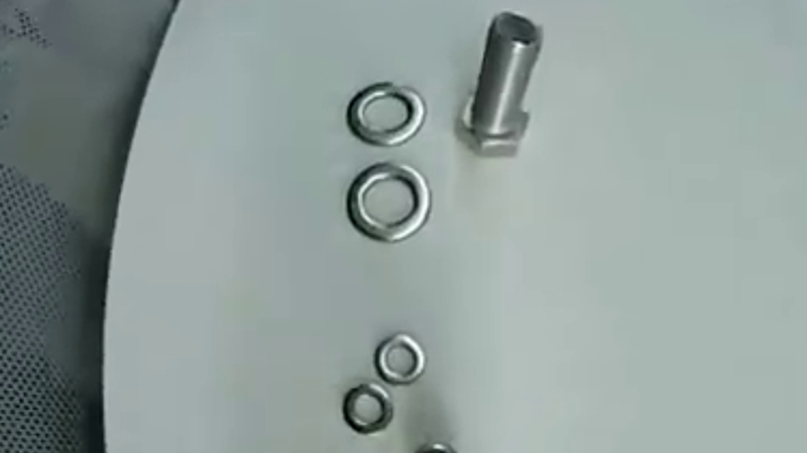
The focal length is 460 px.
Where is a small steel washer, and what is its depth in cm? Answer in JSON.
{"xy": [406, 95], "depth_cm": 20.6}
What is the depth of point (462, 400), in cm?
17.0
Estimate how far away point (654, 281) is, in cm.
18.5
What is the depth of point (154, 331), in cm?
17.6
